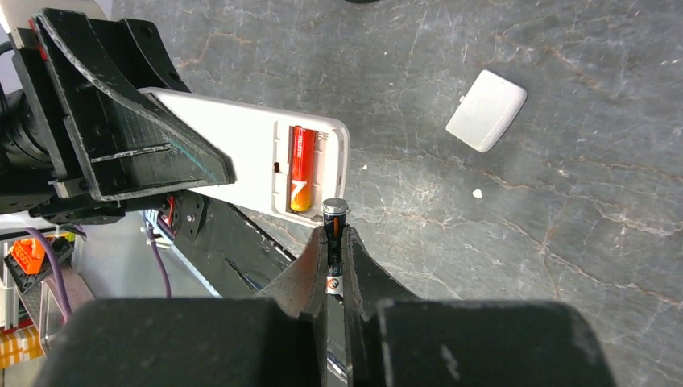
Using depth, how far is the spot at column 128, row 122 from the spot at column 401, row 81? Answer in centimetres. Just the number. 19.6
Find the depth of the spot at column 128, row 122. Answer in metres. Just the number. 0.184
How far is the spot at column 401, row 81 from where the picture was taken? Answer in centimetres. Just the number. 28.1
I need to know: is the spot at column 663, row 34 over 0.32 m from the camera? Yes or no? No.
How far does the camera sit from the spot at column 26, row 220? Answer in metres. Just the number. 0.364
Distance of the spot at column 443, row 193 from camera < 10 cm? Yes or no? No.
